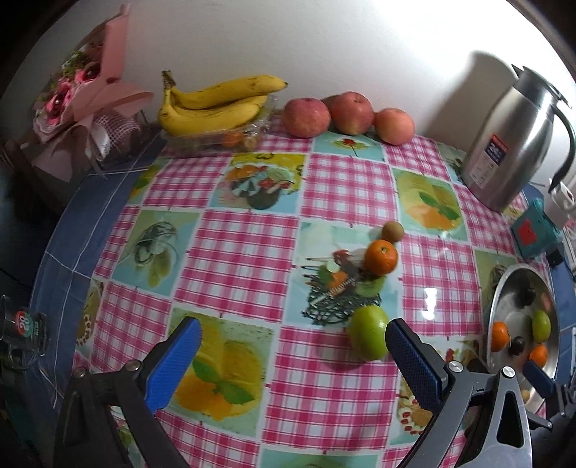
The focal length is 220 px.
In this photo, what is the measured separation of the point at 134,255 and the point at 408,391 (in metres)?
0.363

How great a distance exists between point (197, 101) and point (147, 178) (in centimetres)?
15.6

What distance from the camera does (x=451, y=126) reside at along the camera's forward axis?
0.304 meters

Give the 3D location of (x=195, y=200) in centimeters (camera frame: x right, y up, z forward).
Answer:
(-13.2, 7.3, 27.6)

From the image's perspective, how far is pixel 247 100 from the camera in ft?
0.947

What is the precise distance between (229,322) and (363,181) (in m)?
0.242

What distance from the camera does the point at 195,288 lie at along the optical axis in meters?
0.223

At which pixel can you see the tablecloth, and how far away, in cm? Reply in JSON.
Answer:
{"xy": [251, 252], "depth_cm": 24.1}

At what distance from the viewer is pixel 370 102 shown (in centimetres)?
31.7

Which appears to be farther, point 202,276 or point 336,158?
point 336,158

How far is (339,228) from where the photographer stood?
0.250 meters

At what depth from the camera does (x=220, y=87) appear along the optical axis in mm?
262

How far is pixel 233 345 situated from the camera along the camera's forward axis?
197mm

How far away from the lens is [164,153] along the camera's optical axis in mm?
343

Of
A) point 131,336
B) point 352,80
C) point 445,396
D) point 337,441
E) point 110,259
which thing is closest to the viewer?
point 445,396

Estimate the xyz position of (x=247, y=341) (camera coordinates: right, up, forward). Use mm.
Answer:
(-43, -85, 199)

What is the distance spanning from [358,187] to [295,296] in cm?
16.5

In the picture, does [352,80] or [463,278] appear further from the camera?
[352,80]
